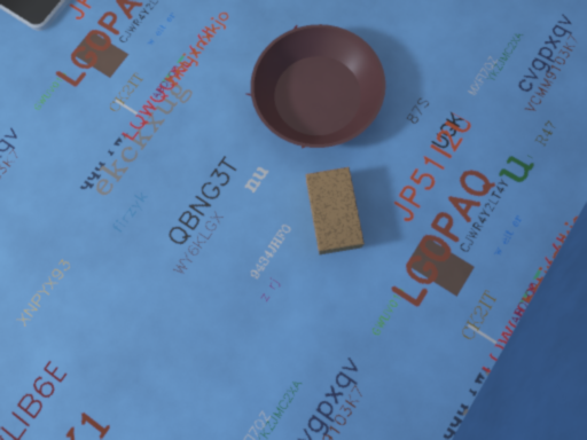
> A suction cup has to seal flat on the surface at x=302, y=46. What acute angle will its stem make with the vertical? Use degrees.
around 48°
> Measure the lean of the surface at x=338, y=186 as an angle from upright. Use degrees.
around 90°
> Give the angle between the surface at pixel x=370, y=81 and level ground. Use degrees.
around 49°
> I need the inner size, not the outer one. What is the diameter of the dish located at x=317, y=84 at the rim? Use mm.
around 108 mm
